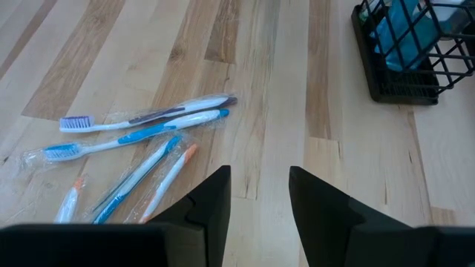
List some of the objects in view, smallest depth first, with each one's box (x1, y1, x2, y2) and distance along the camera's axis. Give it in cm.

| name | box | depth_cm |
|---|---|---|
| wrapped toothbrush | [54, 175, 85, 223] | 21.6 |
| wrapped toothbrush | [82, 133, 189, 224] | 22.3 |
| wrapped toothbrush | [125, 143, 198, 223] | 22.5 |
| black wire basket | [352, 0, 475, 105] | 23.1 |
| wrapped toothbrush | [42, 109, 229, 162] | 23.2 |
| wrapped toothbrush | [60, 93, 237, 133] | 24.1 |

